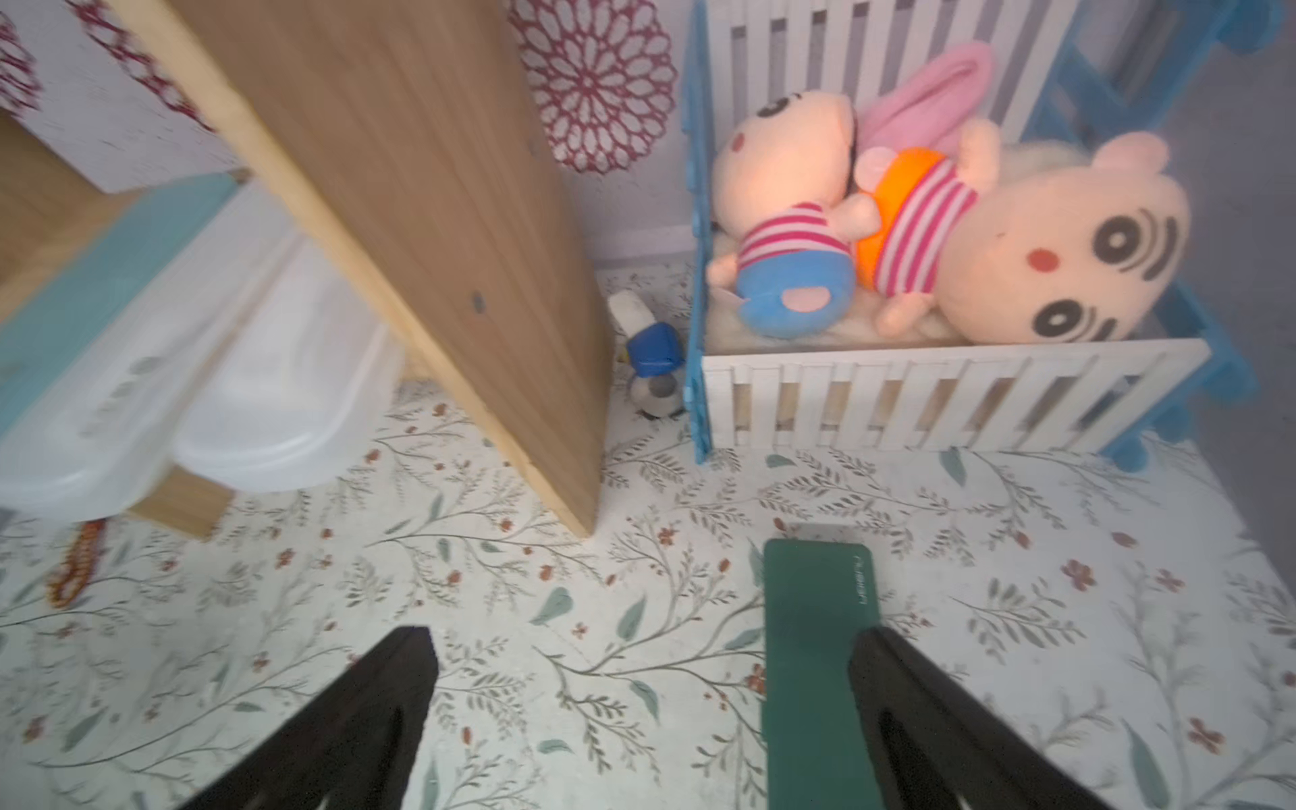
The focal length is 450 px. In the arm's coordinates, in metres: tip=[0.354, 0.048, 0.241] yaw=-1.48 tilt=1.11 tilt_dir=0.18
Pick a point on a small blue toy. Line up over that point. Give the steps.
Small blue toy: at (653, 349)
Where the gripper would land: (715, 725)
Gap right in the picture: about -0.025 m
Gap up in the picture: about 0.233 m
Picture right, in the arm's axes = (cos(yaw), sin(yaw)) = (cos(-1.48), sin(-1.48)) = (0.091, -0.996)
Picture up, in the arm's axes = (-sin(yaw), cos(yaw)) = (0.996, 0.091)
Move = gap right * picture right + gap up * picture up = -0.025 * (0.091, -0.996) + 0.233 * (0.996, 0.091) = (0.230, 0.046) m
New position = tip + move = (0.354, 0.048) + (0.230, 0.046) = (0.584, 0.094) m
Distance to move = sqrt(0.230^2 + 0.046^2) = 0.235 m
Lined up before moving (within 0.02 m)? 0.235 >= 0.02, so no
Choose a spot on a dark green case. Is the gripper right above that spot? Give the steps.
Dark green case: at (813, 630)
Where the gripper would land: (715, 725)
Gap right in the picture: about 0.065 m
Gap up in the picture: about 0.044 m
Picture right, in the arm's axes = (cos(yaw), sin(yaw)) = (cos(-1.48), sin(-1.48)) = (0.091, -0.996)
Picture up, in the arm's axes = (-sin(yaw), cos(yaw)) = (0.996, 0.091)
Move = gap right * picture right + gap up * picture up = 0.065 * (0.091, -0.996) + 0.044 * (0.996, 0.091) = (0.050, -0.061) m
New position = tip + move = (0.354, 0.048) + (0.050, -0.061) = (0.404, -0.013) m
Distance to move = sqrt(0.050^2 + (-0.061)^2) = 0.079 m
Lined up (within 0.02 m)? 0.079 >= 0.02, so no
